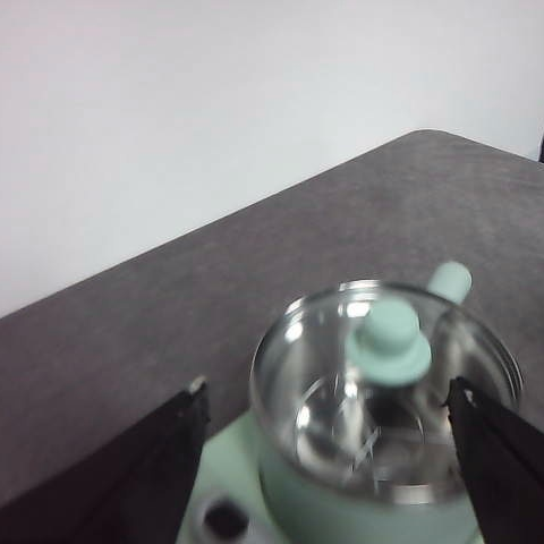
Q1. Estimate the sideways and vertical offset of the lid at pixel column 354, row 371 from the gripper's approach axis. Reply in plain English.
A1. To center the lid at pixel column 354, row 371 on the tool axis, the gripper moves 0.6 in right and 3.4 in down.

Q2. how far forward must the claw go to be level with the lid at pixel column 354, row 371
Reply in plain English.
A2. The approach depth from the fingertips to the lid at pixel column 354, row 371 is about 6.1 in.

